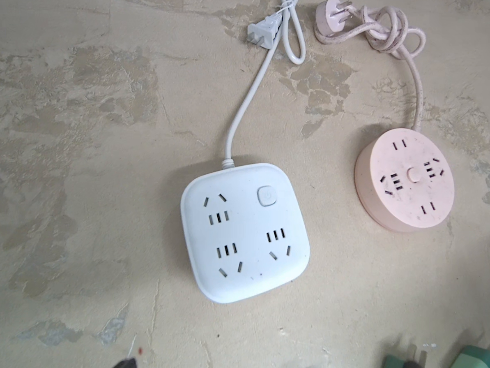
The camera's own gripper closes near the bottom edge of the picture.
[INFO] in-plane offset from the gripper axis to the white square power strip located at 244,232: 1.7 centimeters left, then 4.4 centimeters down
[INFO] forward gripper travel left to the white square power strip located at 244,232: 12.3 centimeters
